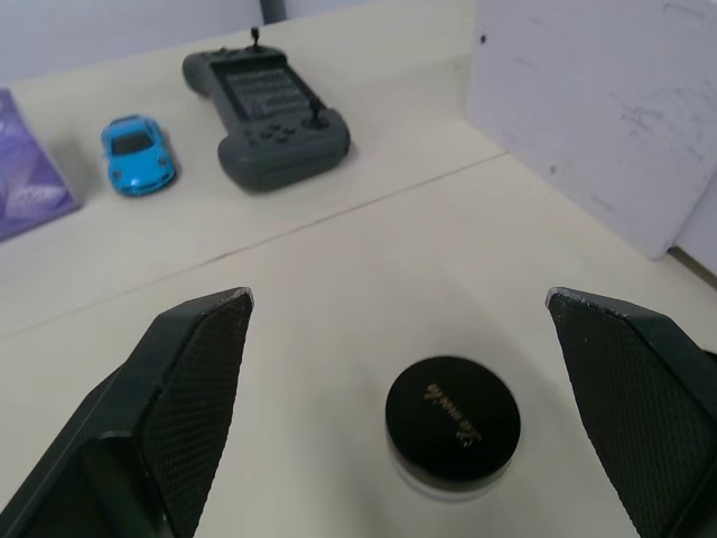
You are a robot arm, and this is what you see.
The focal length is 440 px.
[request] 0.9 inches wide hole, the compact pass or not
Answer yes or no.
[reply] no
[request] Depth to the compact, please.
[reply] 6.6 inches
